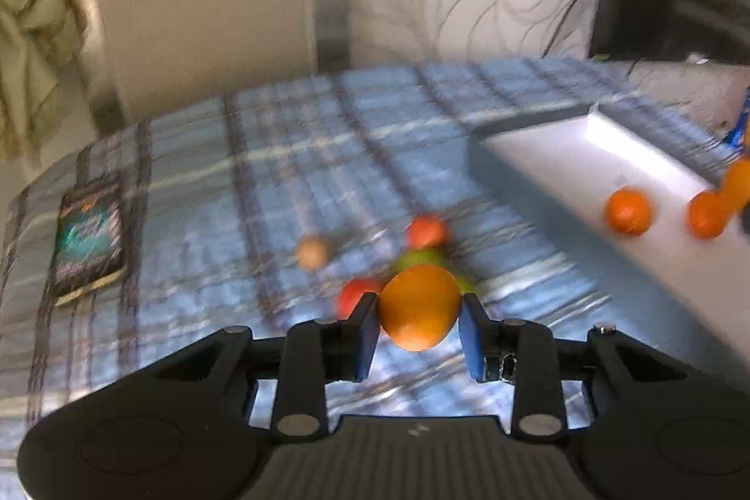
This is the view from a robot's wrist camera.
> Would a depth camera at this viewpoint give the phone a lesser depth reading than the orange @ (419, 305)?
no
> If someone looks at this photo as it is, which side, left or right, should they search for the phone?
left
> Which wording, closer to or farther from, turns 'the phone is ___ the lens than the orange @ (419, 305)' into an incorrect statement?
closer to
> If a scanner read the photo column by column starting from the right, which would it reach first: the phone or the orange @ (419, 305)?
the orange
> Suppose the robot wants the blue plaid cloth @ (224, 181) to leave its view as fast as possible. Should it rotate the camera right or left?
right
